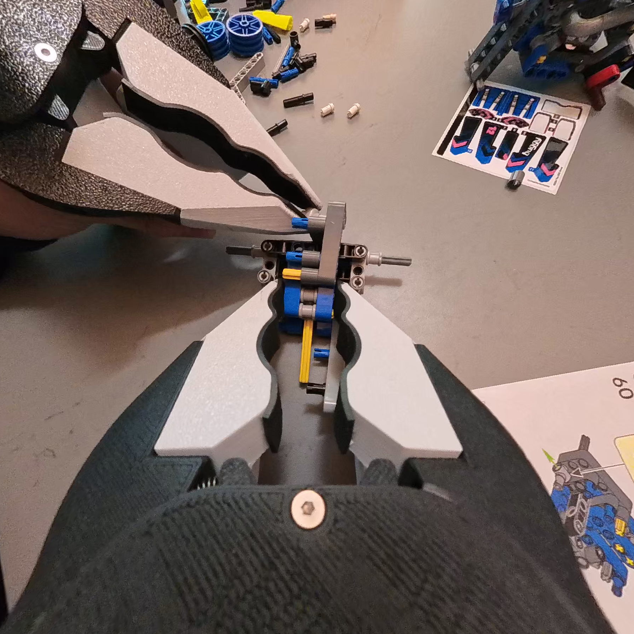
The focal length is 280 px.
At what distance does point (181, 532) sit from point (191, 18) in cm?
40.5

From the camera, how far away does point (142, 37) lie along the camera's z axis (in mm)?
107

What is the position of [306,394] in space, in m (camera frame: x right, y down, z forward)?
(-0.006, 0.040, 0.150)

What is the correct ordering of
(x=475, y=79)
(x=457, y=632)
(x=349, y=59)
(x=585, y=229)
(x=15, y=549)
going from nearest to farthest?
(x=457, y=632) < (x=15, y=549) < (x=585, y=229) < (x=475, y=79) < (x=349, y=59)

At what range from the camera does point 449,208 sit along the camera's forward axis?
181mm

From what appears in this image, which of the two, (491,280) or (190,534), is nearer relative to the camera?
(190,534)

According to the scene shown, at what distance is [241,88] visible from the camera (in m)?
0.227

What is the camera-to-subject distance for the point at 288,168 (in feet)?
0.437

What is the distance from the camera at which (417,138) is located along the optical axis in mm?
202

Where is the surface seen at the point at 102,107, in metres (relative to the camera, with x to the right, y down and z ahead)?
(-0.094, -0.092, 0.120)

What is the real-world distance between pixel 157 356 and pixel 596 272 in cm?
25.0

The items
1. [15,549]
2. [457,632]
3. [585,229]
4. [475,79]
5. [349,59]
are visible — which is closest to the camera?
[457,632]

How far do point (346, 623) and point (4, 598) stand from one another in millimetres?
193

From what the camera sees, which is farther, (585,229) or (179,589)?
(585,229)

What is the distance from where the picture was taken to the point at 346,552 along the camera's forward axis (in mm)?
46

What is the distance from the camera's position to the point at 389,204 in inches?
7.28

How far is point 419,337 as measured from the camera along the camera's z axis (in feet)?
0.511

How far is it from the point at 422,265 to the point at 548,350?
0.249 ft

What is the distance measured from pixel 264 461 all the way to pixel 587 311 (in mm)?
184

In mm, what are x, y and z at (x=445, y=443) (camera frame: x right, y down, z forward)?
(29, 28, 66)

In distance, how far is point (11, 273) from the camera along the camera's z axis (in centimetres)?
18.7
